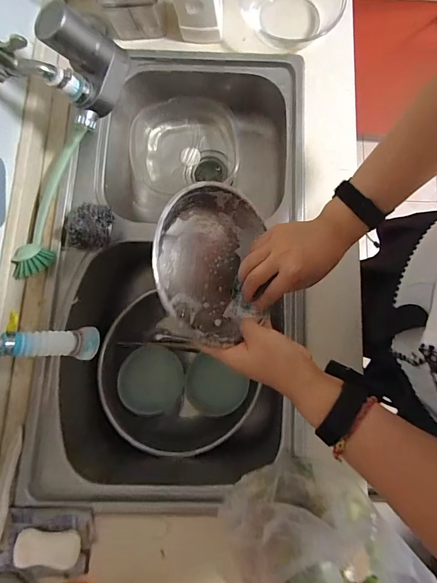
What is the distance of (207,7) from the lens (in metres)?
0.568

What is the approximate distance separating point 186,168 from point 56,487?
1.989 ft

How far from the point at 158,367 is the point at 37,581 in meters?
0.318

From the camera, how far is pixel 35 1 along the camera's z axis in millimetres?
639

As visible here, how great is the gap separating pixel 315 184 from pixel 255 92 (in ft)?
0.831

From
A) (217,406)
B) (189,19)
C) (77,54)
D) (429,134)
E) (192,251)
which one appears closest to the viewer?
(429,134)

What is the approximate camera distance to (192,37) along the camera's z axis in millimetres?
648

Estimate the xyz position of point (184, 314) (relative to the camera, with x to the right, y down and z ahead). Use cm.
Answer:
(-3.1, 1.8, 42.4)

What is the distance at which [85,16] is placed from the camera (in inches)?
26.98

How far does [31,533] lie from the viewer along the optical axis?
2.120 ft

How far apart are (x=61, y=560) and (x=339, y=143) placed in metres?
0.779

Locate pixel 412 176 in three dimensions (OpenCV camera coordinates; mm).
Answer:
(220, -131, 373)

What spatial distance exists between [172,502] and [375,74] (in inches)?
40.74

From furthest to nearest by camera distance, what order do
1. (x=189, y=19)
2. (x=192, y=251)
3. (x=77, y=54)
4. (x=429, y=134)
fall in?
(x=189, y=19), (x=77, y=54), (x=192, y=251), (x=429, y=134)

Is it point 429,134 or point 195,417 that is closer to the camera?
point 429,134

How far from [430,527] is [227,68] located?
28.62 inches

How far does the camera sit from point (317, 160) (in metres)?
0.632

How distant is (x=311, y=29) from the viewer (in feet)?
2.152

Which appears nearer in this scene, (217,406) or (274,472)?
(274,472)

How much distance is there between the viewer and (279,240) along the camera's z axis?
0.426 m

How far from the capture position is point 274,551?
540 mm

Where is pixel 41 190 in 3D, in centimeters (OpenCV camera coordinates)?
(-30.2, -18.9, 68.9)

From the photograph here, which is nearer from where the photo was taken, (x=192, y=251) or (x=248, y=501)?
(x=192, y=251)
